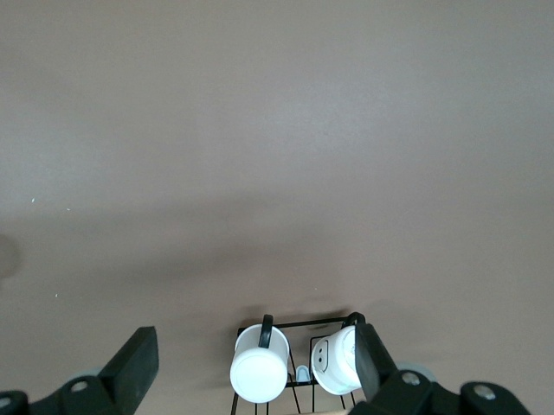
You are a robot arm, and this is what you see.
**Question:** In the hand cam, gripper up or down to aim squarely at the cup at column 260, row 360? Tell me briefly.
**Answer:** Go down to aim at the cup at column 260, row 360.

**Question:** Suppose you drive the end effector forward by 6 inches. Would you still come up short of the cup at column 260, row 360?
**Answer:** yes

